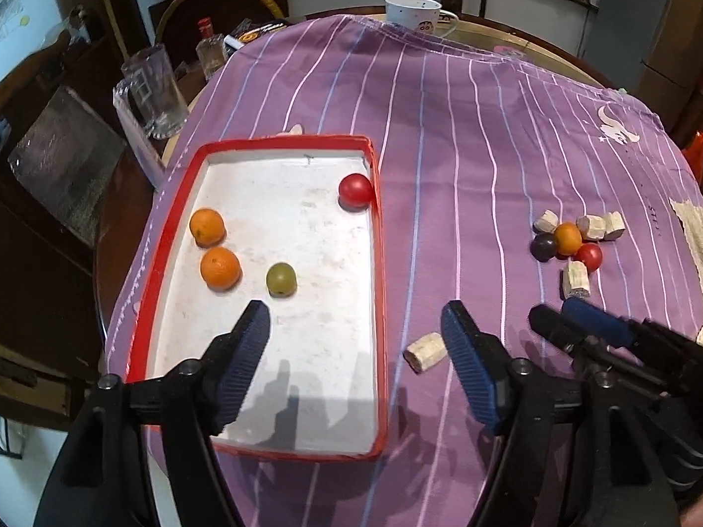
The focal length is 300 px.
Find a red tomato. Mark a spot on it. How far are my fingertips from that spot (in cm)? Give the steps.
Where the fingertips would meet: pixel (355, 303), depth ≈ 13.1 cm
Red tomato: pixel (356, 191), depth ≈ 27.9 cm
Forward = object depth − fingertip depth = 27.9 − 13.1 = 14.8 cm
Right of the fingertips ≈ 0.1 cm
Down from the fingertips ≈ -6.5 cm
Straight-line distance = √(forward² + right² + down²) = √(14.8² + 0.1² + (-6.5)²) = 16.2 cm
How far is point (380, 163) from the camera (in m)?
0.334
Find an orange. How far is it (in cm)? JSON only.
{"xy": [221, 270], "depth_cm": 23.1}
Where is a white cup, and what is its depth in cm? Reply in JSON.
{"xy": [413, 13], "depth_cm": 41.9}
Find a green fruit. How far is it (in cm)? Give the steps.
Position in the image: (281, 279)
Edge pixels: (281, 262), (281, 296)
Apparent size = 296 − 262 = 34 px
Actual size ≈ 2.8 cm
Depth = focal length × actual size ÷ apparent size = 300 × 2.8 ÷ 34 = 24.7 cm
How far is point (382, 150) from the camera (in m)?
0.342
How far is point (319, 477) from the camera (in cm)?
16.4
